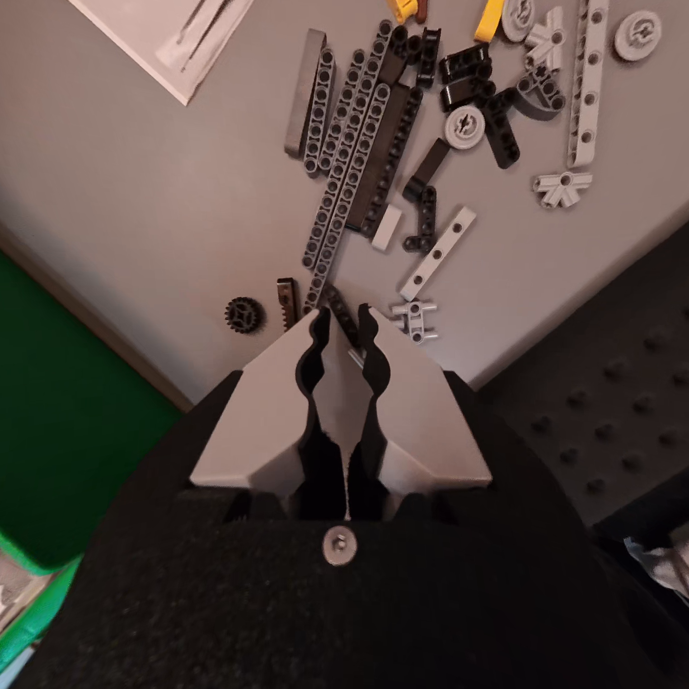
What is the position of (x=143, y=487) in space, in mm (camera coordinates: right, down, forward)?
(-43, 31, 62)

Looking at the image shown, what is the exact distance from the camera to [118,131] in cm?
15.8

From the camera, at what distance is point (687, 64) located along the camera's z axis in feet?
0.444

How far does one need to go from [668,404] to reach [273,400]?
19.0cm

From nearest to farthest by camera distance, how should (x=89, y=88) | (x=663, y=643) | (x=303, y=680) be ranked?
1. (x=303, y=680)
2. (x=89, y=88)
3. (x=663, y=643)

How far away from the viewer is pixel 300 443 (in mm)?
71

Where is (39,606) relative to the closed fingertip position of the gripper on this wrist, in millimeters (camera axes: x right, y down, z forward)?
(-165, 156, 4)

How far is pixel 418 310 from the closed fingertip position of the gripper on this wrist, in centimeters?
4.1

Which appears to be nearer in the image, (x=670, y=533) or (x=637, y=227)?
(x=637, y=227)

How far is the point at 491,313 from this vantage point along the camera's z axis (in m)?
0.162

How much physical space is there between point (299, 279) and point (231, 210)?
0.053 metres

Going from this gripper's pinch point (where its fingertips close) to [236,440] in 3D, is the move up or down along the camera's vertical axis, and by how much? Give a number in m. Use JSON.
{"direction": "down", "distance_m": 0.038}

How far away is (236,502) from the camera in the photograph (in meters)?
0.060

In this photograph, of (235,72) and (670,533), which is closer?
(235,72)

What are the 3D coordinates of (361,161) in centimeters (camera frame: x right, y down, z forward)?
(0.9, -9.4, 14.9)

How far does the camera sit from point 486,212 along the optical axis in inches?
6.03

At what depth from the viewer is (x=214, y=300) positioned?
172 mm

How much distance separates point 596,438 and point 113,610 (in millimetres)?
195

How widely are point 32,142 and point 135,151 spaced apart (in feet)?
0.197

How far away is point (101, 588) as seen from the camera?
0.156 feet

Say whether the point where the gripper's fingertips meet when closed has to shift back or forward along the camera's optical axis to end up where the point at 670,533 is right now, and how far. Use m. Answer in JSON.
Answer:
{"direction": "forward", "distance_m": 0.091}

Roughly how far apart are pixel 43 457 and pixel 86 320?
105 millimetres

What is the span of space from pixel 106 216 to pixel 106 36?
0.089 meters

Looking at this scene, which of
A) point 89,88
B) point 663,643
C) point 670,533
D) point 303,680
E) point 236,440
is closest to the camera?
point 303,680

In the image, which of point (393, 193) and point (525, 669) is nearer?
point (525, 669)

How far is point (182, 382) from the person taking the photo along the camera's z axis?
0.183 metres

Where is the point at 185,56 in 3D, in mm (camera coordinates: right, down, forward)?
(-81, -148, 148)
